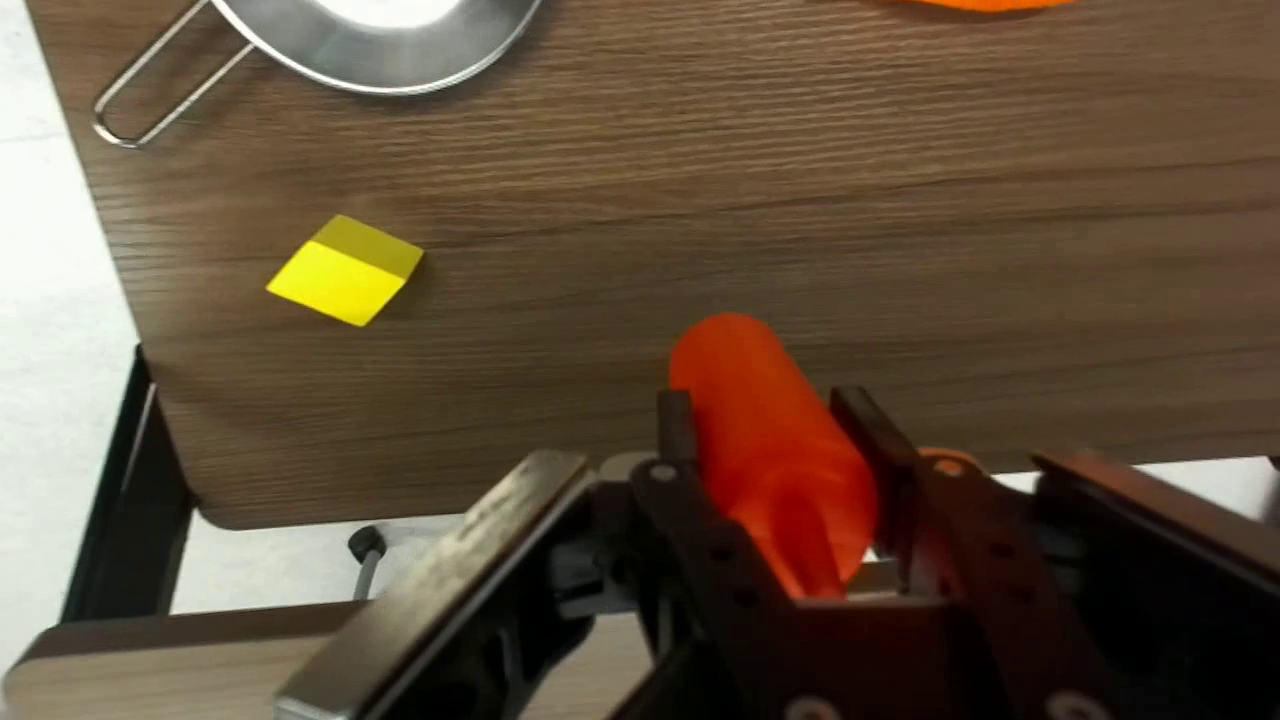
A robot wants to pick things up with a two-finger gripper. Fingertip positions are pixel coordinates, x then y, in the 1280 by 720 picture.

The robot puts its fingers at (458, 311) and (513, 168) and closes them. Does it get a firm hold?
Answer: No

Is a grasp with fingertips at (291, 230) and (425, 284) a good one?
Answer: Yes

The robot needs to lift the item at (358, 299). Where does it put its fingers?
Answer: [[333, 323], [382, 197]]

